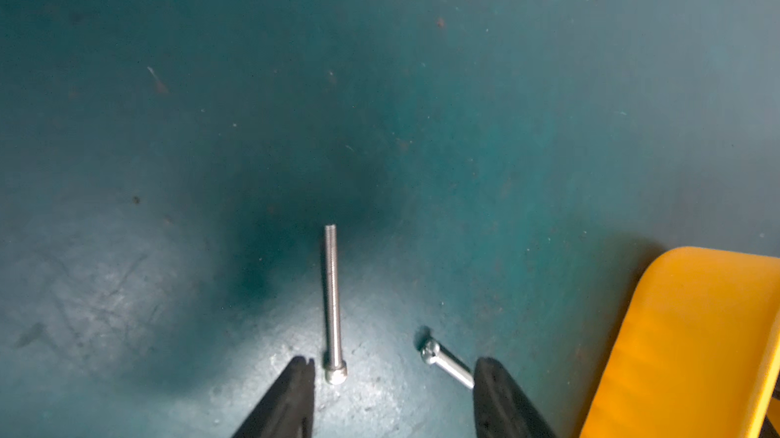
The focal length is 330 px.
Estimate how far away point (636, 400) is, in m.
0.156
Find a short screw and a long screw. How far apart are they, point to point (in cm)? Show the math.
Short screw: at (446, 361), depth ≈ 14.2 cm
Long screw: at (333, 303), depth ≈ 12.2 cm
Offset across the image ≈ 5.3 cm
Depth offset = 14.2 - 12.2 = 2.0 cm
Total distance = sqrt(offset across the image^2 + depth offset^2) = sqrt(5.3^2 + 2.0^2) = 5.7 cm
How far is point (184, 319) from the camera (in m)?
0.105
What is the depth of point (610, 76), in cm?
17.0
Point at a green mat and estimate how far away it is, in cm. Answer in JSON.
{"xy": [130, 109], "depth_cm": 9.6}
